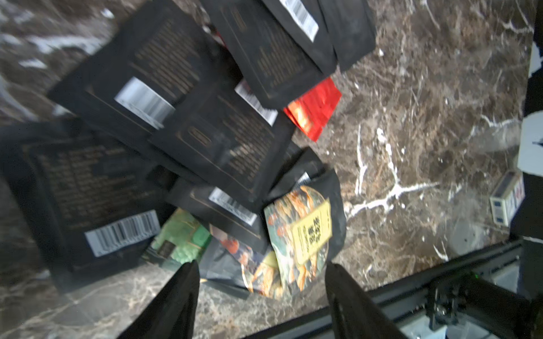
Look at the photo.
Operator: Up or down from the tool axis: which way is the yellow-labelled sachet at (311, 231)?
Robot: down
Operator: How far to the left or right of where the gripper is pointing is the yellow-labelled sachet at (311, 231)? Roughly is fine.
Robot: right: 4 centimeters
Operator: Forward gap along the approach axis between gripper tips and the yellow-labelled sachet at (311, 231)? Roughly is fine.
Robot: approx. 6 centimeters
